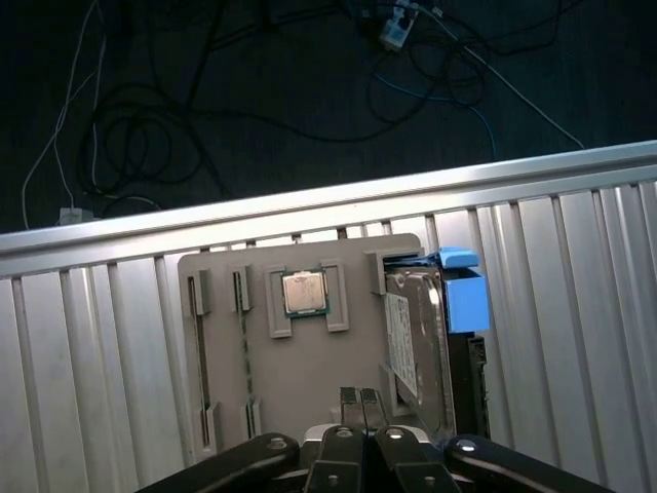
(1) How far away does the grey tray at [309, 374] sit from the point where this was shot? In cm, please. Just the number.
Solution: 34.0
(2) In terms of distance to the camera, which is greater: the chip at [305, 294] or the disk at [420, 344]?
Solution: chip
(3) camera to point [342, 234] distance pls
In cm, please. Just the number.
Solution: 36.0
